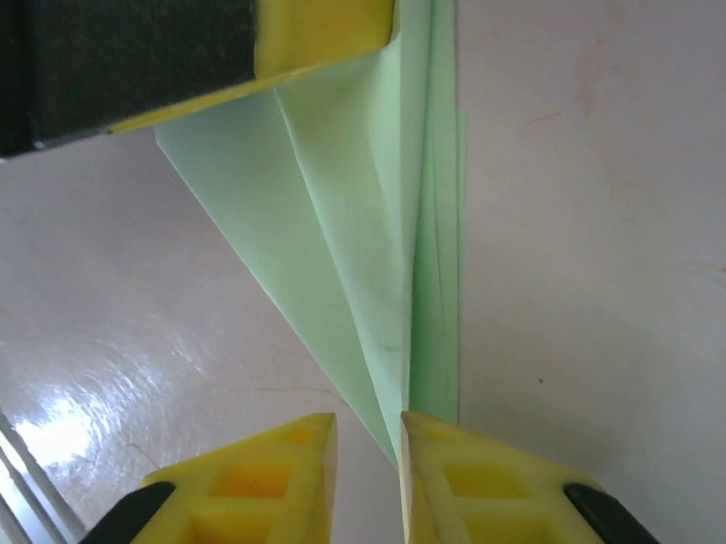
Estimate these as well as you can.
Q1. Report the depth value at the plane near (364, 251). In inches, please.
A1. 4.3 inches

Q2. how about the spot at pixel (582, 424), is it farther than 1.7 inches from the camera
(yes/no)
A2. yes

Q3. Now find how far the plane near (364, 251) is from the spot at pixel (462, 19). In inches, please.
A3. 2.1 inches

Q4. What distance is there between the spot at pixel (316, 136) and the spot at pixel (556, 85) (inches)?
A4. 2.2 inches

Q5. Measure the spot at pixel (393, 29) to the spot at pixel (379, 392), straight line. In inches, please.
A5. 3.3 inches

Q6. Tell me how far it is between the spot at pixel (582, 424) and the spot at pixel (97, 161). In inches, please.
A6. 6.8 inches

